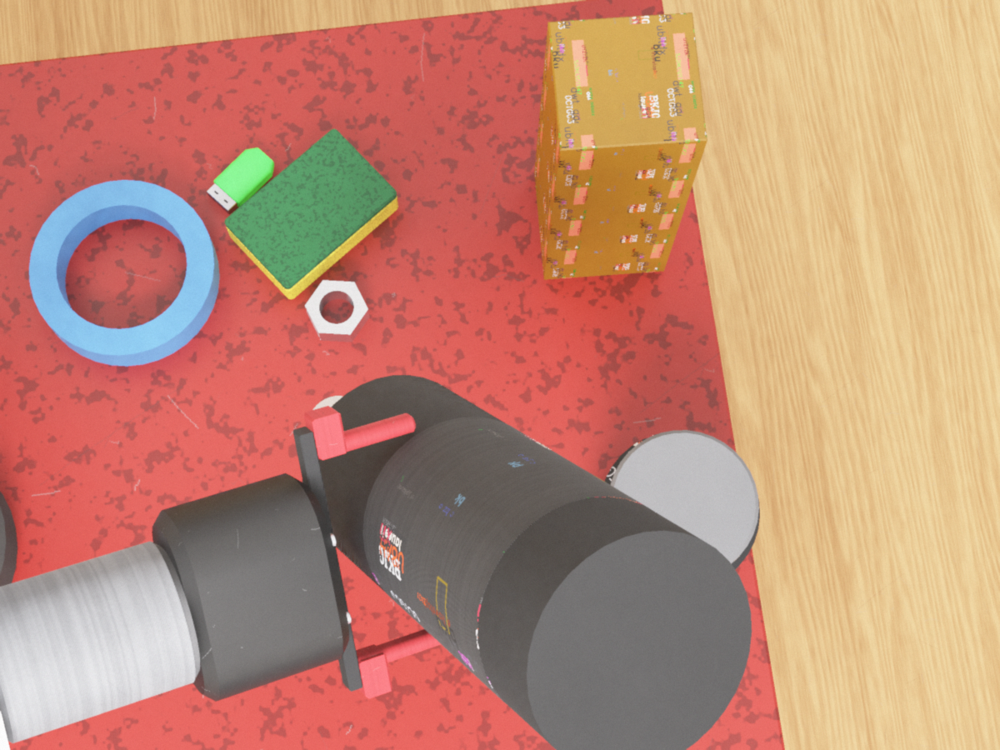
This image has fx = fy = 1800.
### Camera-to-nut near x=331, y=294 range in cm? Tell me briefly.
Close to 106.0 cm.

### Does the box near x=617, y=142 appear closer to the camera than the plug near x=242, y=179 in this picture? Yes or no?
yes

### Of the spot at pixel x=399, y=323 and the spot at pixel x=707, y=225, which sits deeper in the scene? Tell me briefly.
The more distant is the spot at pixel x=707, y=225.

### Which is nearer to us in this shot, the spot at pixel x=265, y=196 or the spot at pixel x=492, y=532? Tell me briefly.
The spot at pixel x=492, y=532 is the nearer one.

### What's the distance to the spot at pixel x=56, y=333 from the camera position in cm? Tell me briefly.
Somewhere near 105.2 cm.

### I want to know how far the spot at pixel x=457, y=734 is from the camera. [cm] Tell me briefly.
Roughly 100.8 cm.

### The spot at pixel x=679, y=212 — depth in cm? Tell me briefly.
The spot at pixel x=679, y=212 sits about 97.7 cm away.

